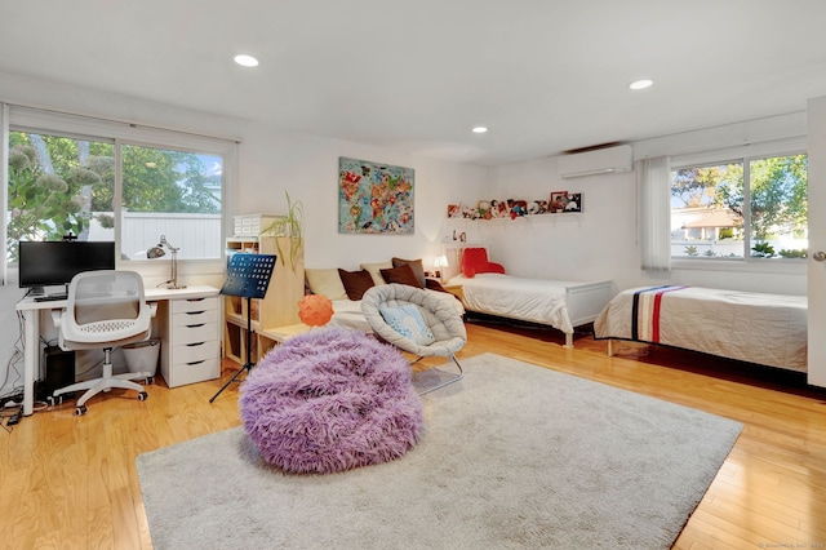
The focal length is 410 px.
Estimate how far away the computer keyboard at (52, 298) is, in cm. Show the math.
Edges: (33, 299), (66, 296)
Real span ≈ 22.3 cm
Apparent span = √((66 − 33)² + (299 − 296)²) = 33 px
Distance = focal length × real span ÷ apparent span = 410 × 22.3 ÷ 33 = 277.1 cm
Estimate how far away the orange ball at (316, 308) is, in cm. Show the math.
Edges: (298, 311), (334, 311)
Real span ≈ 25.5 cm
Apparent span = 334 − 298 = 36 px
Distance = focal length × real span ÷ apparent span = 410 × 25.5 ÷ 36 = 290.4 cm
